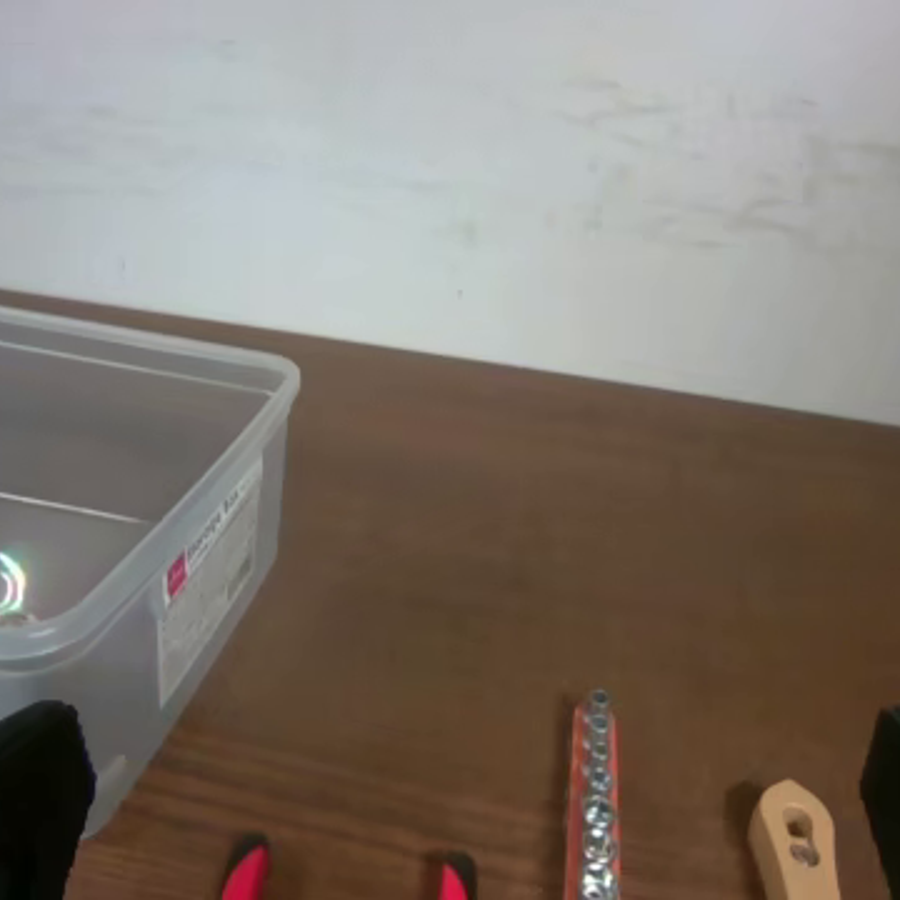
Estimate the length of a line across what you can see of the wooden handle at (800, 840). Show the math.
True span ~ 2.7 cm
Edge pixels: (751, 844), (834, 838)
Span in the image = sqrt((834 - 751)**2 + (844 - 838)**2) = 83 px
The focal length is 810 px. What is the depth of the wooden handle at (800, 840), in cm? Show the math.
Depth = focal length * true span / span in the image = 810 * 2.7 / 83 = 26.3 cm
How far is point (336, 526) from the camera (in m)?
0.423
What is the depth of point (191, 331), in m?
0.622
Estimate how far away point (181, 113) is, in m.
0.575
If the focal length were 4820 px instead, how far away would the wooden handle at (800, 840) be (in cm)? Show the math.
Depth = focal length * true span / span in the image = 4820 * 2.7 / 83 = 156.8 cm
